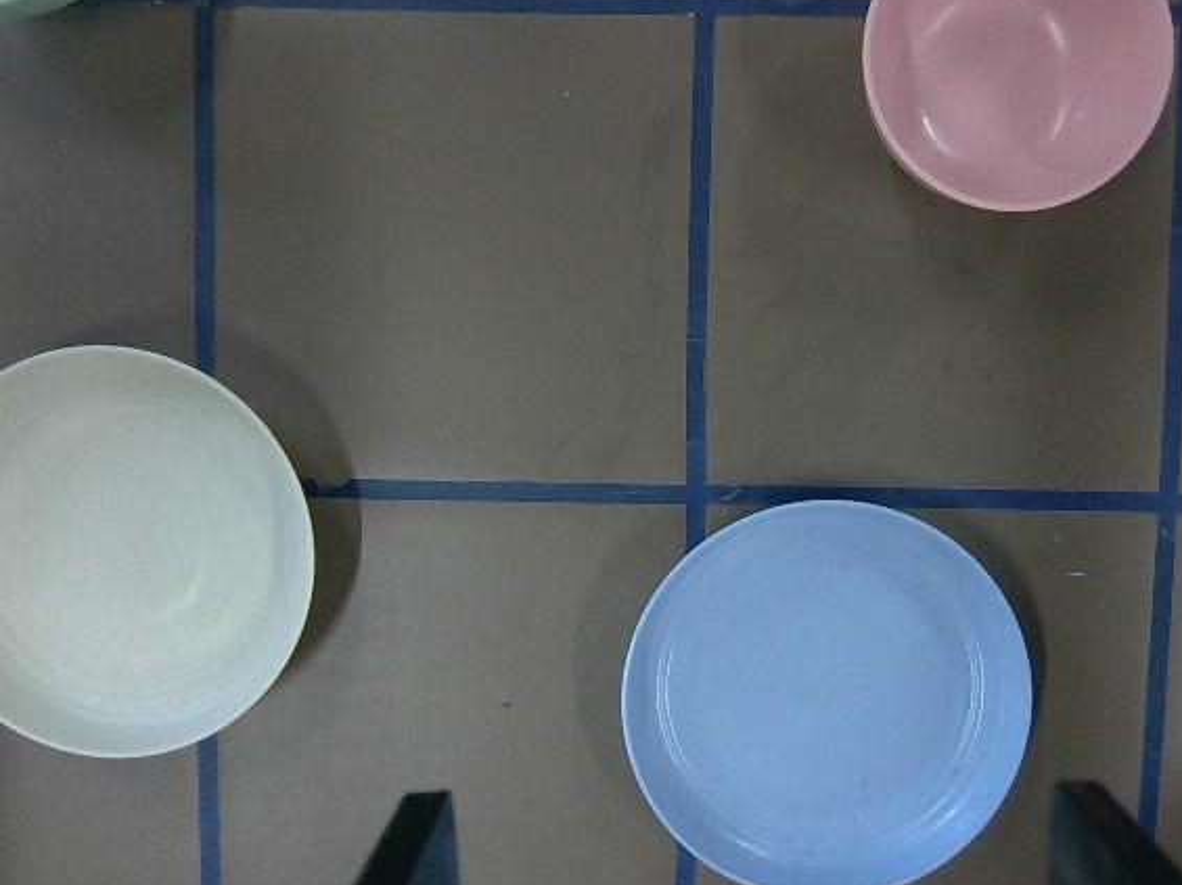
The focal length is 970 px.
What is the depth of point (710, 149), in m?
0.480
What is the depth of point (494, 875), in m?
0.511
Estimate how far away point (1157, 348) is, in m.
0.488
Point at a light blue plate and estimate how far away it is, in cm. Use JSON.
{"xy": [825, 701], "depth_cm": 49.8}
